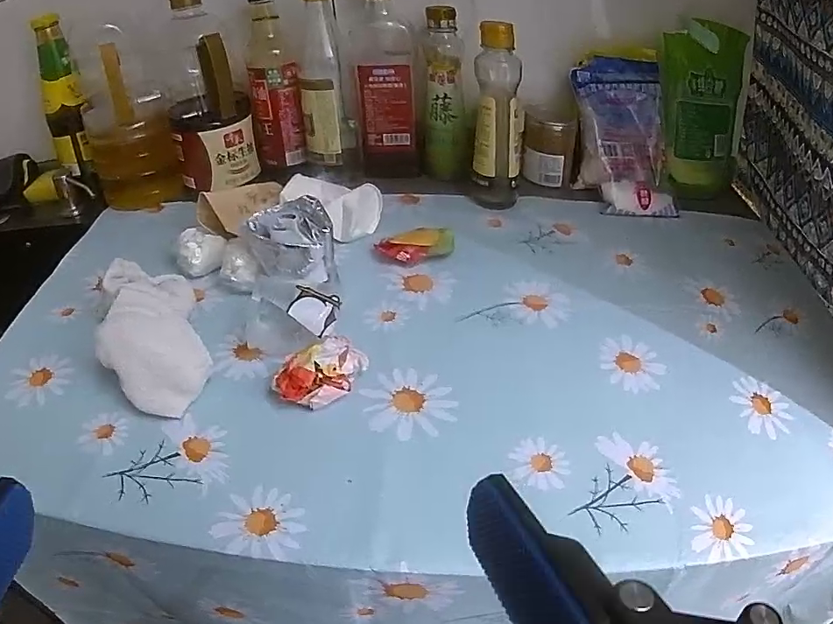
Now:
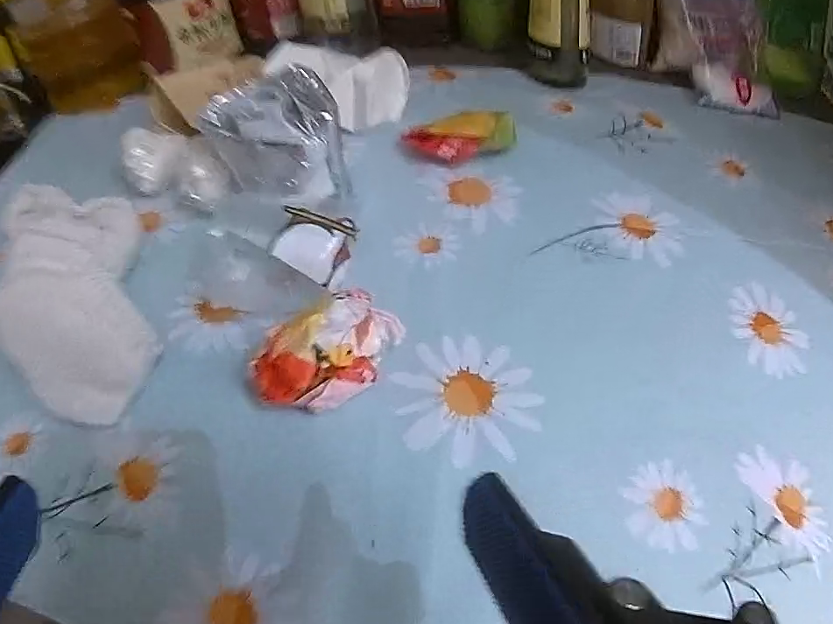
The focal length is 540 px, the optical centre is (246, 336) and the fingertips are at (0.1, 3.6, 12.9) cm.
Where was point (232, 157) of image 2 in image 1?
[262, 254]
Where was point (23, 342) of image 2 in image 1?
[124, 359]
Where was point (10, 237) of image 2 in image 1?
[110, 291]
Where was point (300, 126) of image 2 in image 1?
[308, 236]
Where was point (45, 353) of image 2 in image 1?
[140, 366]
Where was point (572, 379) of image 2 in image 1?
[479, 392]
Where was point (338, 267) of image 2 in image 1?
[328, 325]
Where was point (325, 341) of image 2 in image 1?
[321, 361]
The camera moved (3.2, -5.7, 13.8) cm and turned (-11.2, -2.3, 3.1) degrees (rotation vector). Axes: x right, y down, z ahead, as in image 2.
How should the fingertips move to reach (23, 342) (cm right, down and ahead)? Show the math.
In image 1: (124, 359)
Lens distortion: too large to triangulate
Depth: about 23.4 cm
Right of the camera: about -10.3 cm
Down from the camera: about 0.3 cm
From the fingertips = (right, down, depth) - fingertips = (-10.3, 0.3, 23.4) - (0.1, 3.6, 12.9) = (-10.4, -3.3, 10.5) cm
Is that point where the fingertips would close? no
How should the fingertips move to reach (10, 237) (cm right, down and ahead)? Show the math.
In image 1: (110, 291)
Lens distortion: too large to triangulate
Depth: about 27.1 cm
Right of the camera: about -12.8 cm
Down from the camera: about -5.4 cm
From the fingertips = (right, down, depth) - fingertips = (-12.8, -5.4, 27.1) - (0.1, 3.6, 12.9) = (-12.9, -9.0, 14.2) cm
Is that point where the fingertips would close? no
